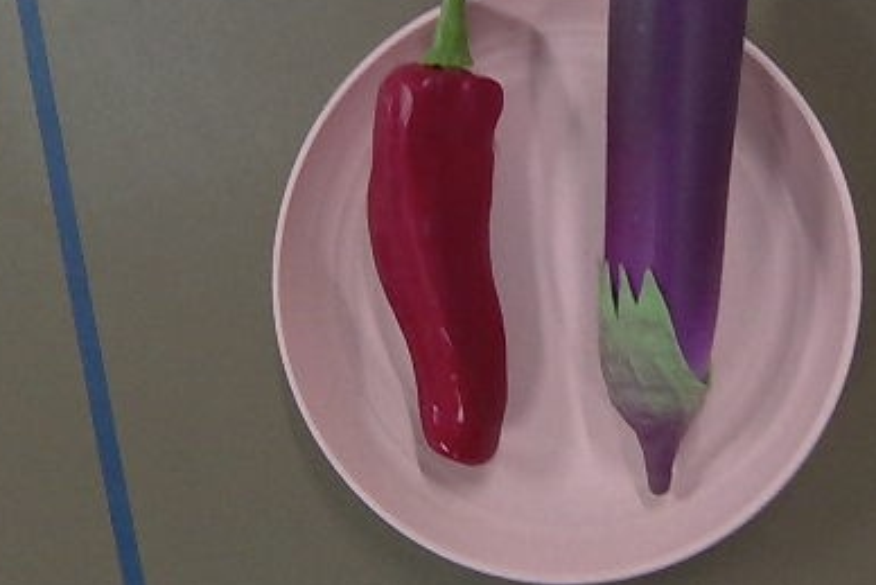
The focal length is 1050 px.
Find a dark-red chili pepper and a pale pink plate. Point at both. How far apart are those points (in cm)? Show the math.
Dark-red chili pepper: pixel (436, 111), depth ≈ 33.1 cm
Pale pink plate: pixel (556, 511), depth ≈ 35.1 cm
Offset across the image ≈ 13.7 cm
Depth offset = 35.1 - 33.1 = 2.0 cm
Straight-line distance = sqrt(offset across the image^2 + depth offset^2) = sqrt(13.7^2 + 2.0^2) = 13.8 cm
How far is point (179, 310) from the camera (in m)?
0.417
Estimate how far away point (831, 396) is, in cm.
31.6
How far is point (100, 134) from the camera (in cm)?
43.4
